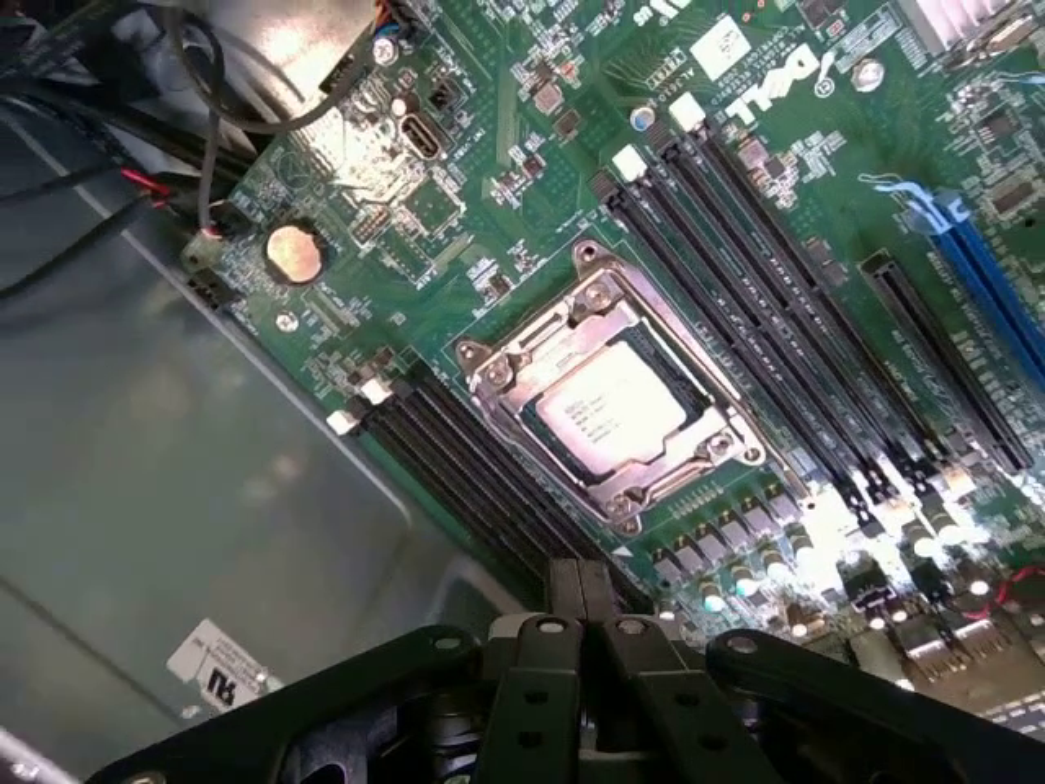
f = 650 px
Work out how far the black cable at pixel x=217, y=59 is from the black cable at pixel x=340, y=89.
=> 53mm.
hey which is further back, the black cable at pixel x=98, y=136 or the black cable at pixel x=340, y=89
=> The black cable at pixel x=98, y=136.
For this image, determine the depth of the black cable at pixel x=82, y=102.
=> 218mm.
